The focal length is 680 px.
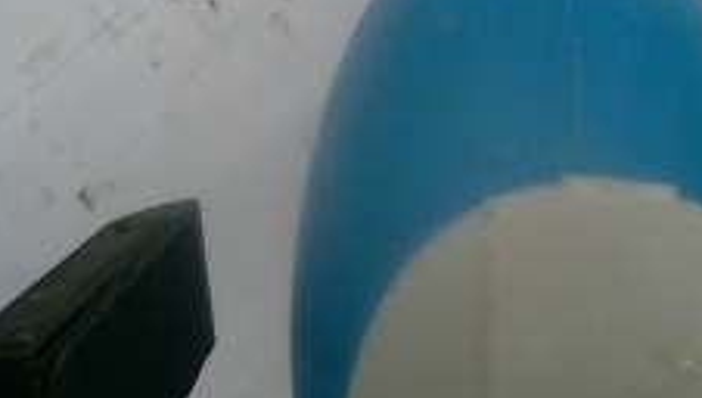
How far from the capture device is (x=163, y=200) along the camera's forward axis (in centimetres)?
23.9

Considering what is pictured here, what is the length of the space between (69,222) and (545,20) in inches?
8.47

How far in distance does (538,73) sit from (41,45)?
0.730 ft

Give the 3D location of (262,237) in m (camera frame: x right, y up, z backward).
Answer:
(-0.029, -0.013, -0.235)

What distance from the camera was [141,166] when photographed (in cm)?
23.9

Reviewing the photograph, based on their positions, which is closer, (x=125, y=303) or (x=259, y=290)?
(x=125, y=303)

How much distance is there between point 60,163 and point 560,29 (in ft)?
0.709

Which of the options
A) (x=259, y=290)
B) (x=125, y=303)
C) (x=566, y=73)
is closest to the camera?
(x=566, y=73)

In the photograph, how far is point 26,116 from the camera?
243 millimetres

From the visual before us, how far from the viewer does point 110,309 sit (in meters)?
0.076

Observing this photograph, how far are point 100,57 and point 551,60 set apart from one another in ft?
0.686

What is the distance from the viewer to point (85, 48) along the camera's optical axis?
239 millimetres

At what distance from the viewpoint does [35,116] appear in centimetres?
24.3

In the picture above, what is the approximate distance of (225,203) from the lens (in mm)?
236

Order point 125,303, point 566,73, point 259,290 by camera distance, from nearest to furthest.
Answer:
point 566,73, point 125,303, point 259,290

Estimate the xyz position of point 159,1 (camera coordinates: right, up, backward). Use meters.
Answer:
(-0.064, 0.067, -0.235)

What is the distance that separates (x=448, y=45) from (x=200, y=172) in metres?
0.182

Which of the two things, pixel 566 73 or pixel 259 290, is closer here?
pixel 566 73

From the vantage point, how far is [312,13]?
0.750 feet

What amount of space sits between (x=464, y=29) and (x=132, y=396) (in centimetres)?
5.5

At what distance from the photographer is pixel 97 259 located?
85 mm

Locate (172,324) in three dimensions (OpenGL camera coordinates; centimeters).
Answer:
(-2.3, -1.7, -9.3)
